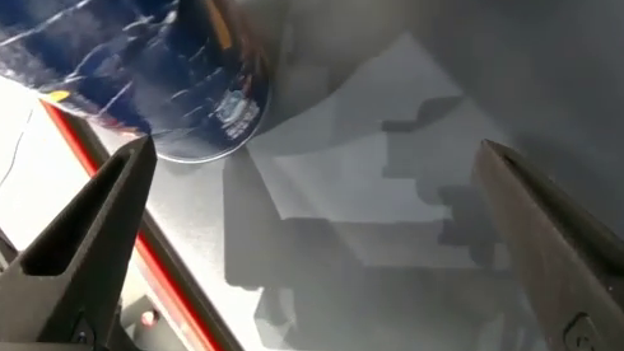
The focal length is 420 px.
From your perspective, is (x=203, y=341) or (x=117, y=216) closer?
(x=117, y=216)

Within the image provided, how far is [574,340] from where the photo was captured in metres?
0.083

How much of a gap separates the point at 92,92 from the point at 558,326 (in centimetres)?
11.3

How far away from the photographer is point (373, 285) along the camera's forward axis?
7.27 inches

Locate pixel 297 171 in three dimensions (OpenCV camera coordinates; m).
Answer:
(-0.007, -0.002, 0.196)

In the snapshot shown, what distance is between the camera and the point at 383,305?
0.600 ft

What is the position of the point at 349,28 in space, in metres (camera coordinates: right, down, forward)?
(0.018, -0.073, 0.206)

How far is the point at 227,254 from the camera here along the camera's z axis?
189mm

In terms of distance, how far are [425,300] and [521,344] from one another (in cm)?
4.1

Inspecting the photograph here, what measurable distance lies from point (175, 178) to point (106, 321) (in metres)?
0.117

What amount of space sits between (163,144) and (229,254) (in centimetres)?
6.4

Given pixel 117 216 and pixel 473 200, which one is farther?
pixel 473 200

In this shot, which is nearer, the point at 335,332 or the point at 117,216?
the point at 117,216

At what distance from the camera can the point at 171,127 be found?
13.2cm

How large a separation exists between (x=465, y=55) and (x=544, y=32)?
0.032 m

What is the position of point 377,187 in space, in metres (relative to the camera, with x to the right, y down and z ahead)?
(0.030, 0.005, 0.193)

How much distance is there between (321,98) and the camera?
0.202 metres

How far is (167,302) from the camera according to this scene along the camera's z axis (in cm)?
18.5

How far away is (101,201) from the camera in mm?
92

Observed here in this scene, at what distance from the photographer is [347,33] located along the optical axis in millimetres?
206

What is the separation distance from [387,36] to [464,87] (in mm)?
44
